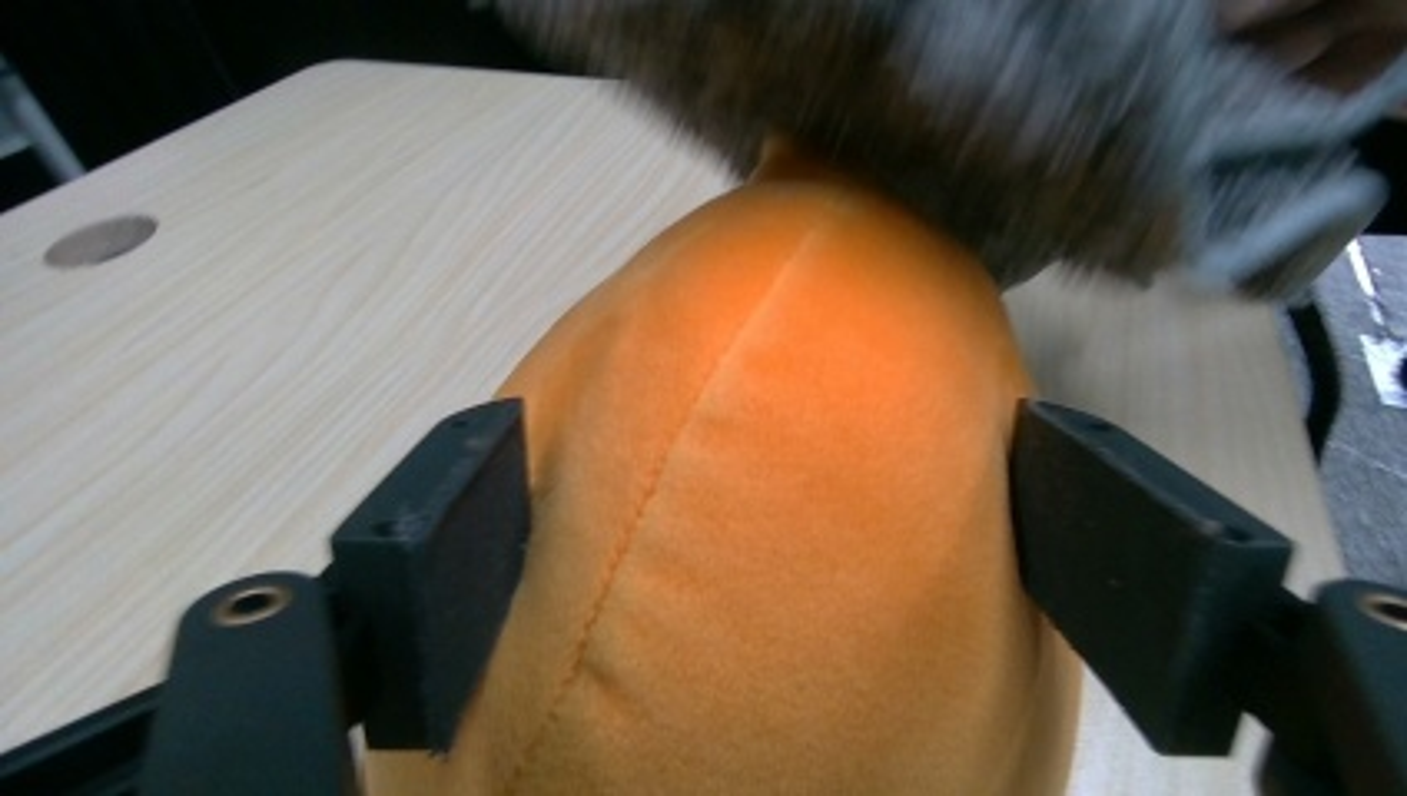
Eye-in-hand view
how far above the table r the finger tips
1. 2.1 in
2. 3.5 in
2
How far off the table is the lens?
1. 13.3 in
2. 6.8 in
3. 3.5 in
2
